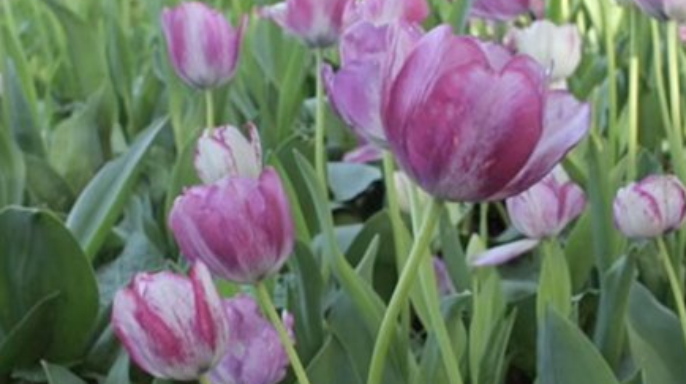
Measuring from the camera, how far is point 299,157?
71 centimetres

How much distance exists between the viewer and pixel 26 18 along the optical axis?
8.85ft

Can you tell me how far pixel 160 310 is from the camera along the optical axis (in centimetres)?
53

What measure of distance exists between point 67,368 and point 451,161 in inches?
21.1

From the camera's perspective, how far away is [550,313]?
0.73 meters

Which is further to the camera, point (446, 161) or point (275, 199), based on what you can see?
point (275, 199)

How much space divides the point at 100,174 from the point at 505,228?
1.58 ft

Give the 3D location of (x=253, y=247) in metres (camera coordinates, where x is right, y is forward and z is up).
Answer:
(-0.04, 0.55, -0.02)

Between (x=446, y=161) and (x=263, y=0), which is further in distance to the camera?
(x=263, y=0)

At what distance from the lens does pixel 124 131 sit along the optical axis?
1.53 m

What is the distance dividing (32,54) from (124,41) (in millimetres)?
659

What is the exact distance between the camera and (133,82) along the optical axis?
1.58m

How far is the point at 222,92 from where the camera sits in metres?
1.24

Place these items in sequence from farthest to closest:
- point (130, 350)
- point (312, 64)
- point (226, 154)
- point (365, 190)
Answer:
point (312, 64), point (365, 190), point (226, 154), point (130, 350)

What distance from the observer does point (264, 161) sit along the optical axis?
1038 millimetres

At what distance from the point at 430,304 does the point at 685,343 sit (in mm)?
289

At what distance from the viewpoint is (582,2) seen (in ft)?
6.13

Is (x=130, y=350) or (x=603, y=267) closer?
(x=130, y=350)

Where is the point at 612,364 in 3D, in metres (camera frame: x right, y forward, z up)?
(0.18, 0.88, -0.11)

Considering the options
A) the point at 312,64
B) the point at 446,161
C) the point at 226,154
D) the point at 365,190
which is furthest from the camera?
the point at 312,64

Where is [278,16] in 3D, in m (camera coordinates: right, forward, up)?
(-0.04, 0.93, 0.12)

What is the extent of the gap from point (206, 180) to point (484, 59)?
0.22 metres

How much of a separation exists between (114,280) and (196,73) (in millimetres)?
223
